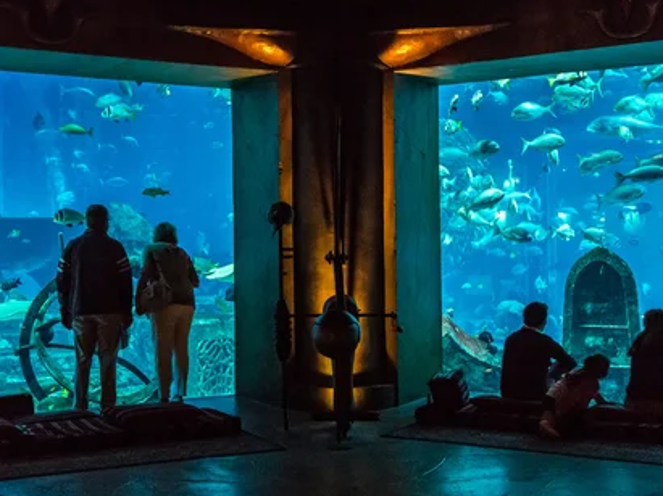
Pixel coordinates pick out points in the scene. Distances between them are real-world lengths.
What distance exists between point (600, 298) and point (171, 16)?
6.98 metres

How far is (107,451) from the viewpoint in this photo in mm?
5863

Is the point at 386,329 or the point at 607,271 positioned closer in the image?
the point at 386,329

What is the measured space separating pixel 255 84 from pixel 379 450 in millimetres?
4259

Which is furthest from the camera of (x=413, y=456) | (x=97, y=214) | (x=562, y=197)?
(x=562, y=197)

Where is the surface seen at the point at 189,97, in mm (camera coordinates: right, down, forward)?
(-12882, -13689, 73618)

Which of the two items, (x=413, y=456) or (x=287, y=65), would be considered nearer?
(x=413, y=456)

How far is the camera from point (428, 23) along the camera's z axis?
25.7 ft

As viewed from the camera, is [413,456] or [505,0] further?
[505,0]

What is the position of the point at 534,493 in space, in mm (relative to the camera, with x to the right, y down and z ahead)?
(1159, 1403, 4681)

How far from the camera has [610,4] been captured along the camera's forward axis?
7.24m

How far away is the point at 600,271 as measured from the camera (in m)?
11.2

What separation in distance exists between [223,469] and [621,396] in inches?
302

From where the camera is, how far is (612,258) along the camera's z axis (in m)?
11.1

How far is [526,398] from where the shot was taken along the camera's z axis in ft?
21.7

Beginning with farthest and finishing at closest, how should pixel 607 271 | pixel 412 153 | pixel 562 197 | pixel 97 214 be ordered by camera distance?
pixel 562 197 > pixel 607 271 > pixel 412 153 > pixel 97 214

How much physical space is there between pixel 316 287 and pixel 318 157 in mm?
1266

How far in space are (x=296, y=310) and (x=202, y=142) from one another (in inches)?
2729

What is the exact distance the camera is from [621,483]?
485 cm

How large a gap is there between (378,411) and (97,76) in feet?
15.5

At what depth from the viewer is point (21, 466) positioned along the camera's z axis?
17.7 feet

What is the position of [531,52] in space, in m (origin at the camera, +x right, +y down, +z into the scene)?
(1.88, -1.85, 7.67)

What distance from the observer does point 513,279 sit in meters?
55.3
